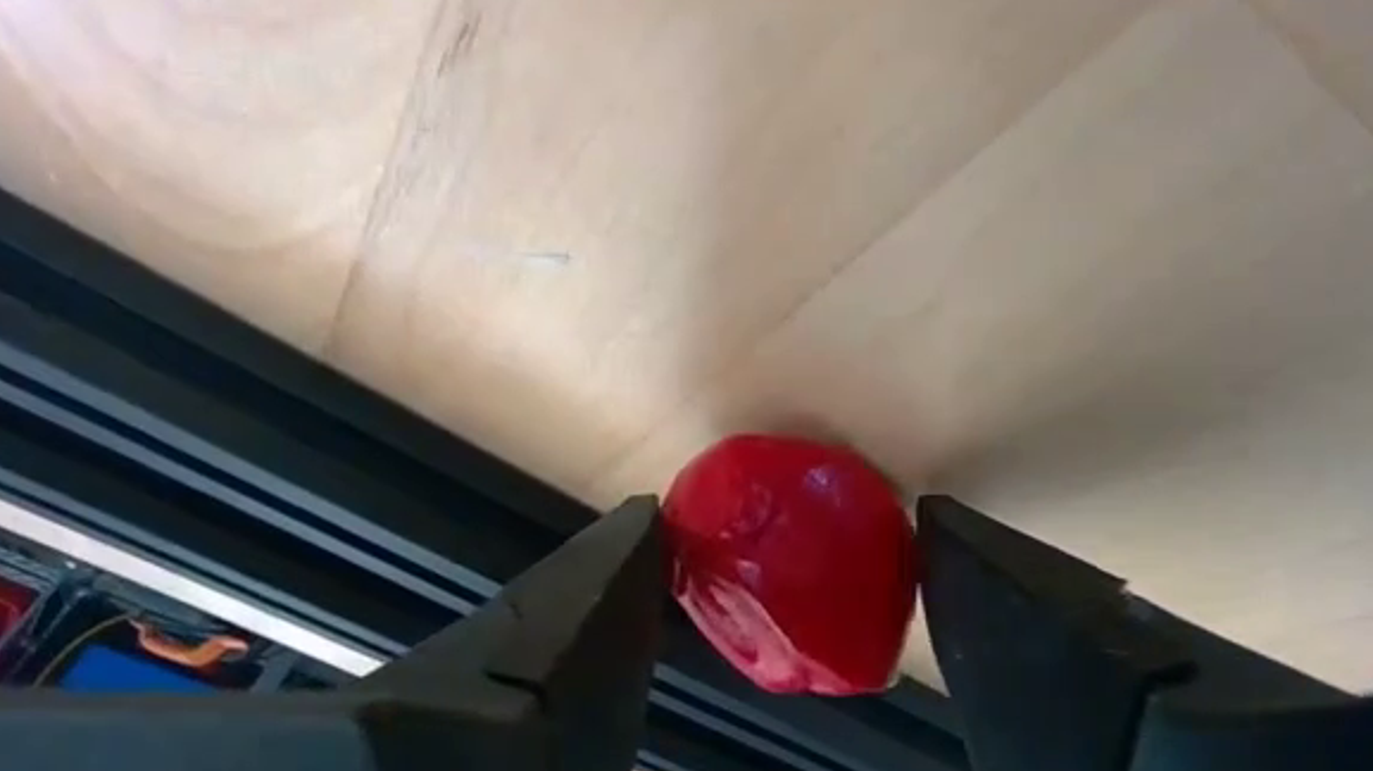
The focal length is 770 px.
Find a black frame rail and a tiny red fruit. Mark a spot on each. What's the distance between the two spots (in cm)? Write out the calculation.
Black frame rail: at (243, 427), depth ≈ 11.5 cm
Tiny red fruit: at (788, 560), depth ≈ 9.8 cm
Gap across the image ≈ 8.2 cm
Depth gap = 11.5 − 9.8 = 1.7 cm
Distance = √(gap across the image² + depth gap²) = √(8.2² + 1.7²) = 8.4 cm
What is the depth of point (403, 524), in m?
0.124
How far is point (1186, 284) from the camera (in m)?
0.080
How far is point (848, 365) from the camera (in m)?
0.100
